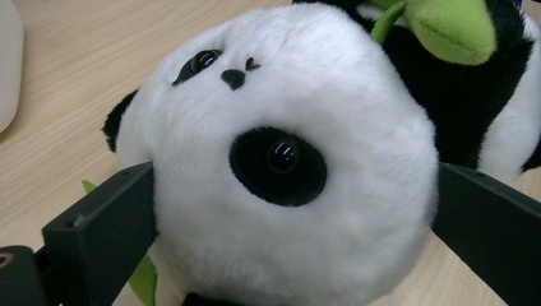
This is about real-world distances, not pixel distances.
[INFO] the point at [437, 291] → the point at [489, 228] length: 10.5 centimeters
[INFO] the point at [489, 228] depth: 6.5 centimeters
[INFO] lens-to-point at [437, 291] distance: 14.7 centimeters
